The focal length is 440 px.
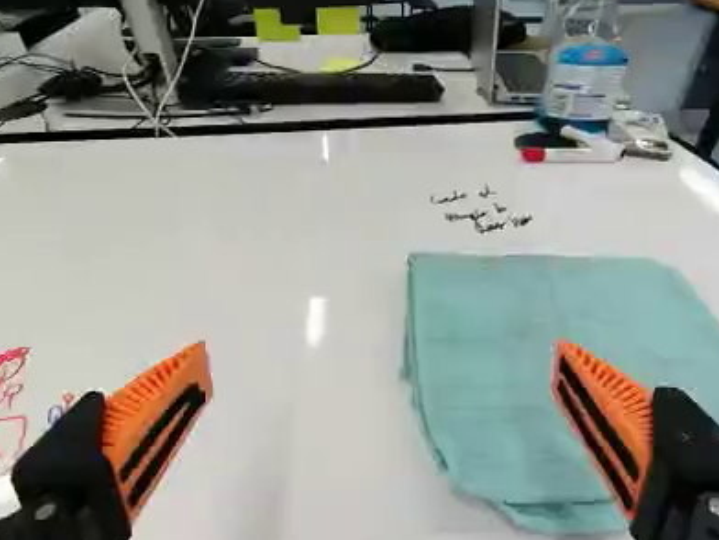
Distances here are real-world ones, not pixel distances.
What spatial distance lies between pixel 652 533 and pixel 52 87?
0.830m

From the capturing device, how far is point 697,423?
0.385ft

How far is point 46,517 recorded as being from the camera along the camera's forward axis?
106mm

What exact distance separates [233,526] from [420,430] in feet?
0.388

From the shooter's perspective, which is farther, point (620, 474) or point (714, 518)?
point (620, 474)

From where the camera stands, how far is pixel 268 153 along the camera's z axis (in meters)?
0.605

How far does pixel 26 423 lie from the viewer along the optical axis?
0.294m

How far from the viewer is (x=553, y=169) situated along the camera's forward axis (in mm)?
551

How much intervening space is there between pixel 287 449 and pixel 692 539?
21.7cm

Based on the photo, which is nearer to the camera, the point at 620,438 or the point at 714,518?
the point at 714,518

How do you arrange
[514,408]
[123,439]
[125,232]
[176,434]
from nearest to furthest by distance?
[123,439]
[176,434]
[514,408]
[125,232]

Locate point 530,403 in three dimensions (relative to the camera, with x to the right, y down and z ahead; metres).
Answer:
(0.113, 0.087, 0.286)

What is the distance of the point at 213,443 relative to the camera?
0.275 m

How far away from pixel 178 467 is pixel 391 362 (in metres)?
0.150

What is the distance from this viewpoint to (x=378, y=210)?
0.489 m

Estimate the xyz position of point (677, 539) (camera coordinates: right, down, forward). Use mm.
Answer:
(75, 63, 100)

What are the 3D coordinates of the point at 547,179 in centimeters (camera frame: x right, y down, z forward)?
(23.4, -11.4, 53.2)

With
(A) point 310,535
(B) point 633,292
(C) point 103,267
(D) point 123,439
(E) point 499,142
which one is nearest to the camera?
(D) point 123,439

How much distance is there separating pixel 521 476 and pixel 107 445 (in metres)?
0.216

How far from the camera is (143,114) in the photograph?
69.3 cm

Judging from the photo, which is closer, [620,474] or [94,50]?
[620,474]

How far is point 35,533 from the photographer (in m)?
0.103

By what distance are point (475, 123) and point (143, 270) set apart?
0.519 m
